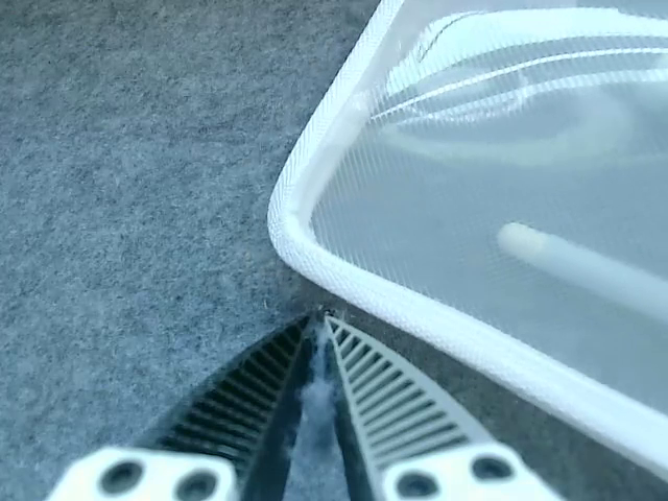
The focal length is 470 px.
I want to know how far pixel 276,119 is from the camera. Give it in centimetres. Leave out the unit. 21.0
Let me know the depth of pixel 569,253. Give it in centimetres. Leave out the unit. 14.5
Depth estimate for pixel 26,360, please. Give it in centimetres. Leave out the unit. 19.6
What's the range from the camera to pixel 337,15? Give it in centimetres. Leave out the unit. 22.5
